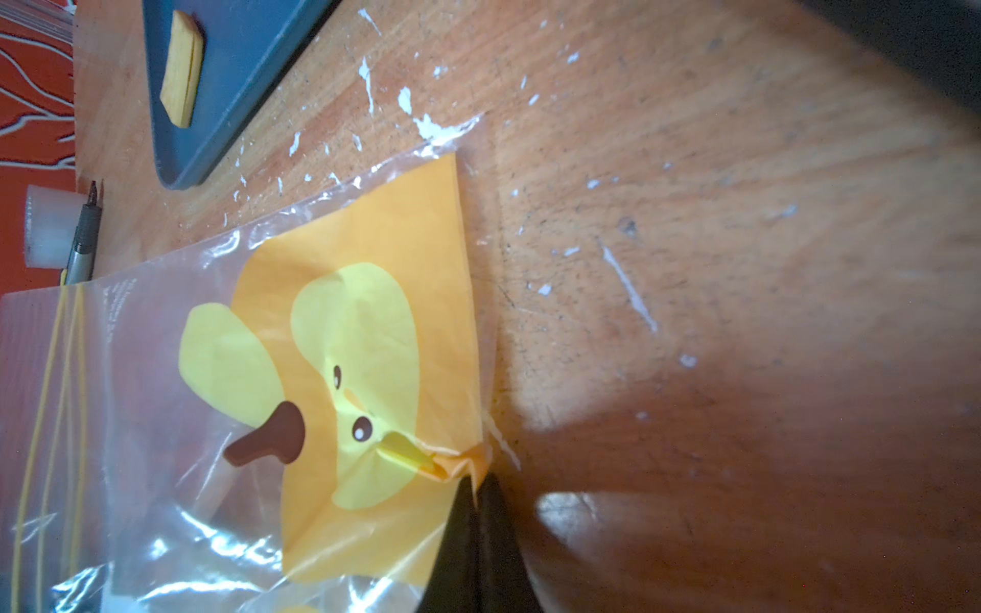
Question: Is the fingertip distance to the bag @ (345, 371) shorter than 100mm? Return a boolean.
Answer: True

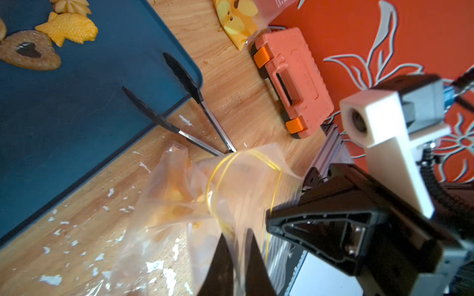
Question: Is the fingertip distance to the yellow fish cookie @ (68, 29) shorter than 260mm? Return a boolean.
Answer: False

